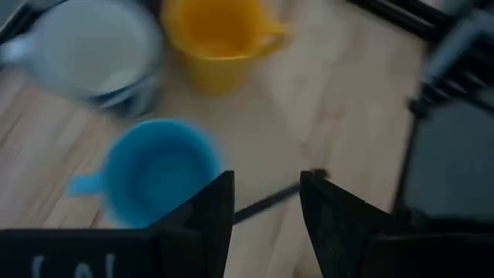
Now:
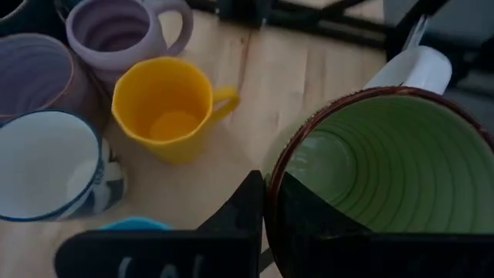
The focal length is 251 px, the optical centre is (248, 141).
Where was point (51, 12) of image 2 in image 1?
out of view
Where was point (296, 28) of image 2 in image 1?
out of view
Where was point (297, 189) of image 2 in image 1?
on the gripper
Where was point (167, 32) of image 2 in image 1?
out of view
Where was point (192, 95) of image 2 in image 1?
[245, 24]
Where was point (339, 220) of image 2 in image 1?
on the gripper
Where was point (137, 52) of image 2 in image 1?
out of view
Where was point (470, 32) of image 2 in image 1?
out of view
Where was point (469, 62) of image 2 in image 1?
out of view
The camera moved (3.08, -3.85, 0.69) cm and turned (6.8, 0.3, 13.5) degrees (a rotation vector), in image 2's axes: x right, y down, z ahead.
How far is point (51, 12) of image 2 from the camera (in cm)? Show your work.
Same point in image 1: out of view, so can't triangulate
Estimated depth ≈ 25.2 cm
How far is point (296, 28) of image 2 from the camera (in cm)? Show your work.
Same point in image 1: out of view, so can't triangulate
Estimated depth ≈ 58.7 cm
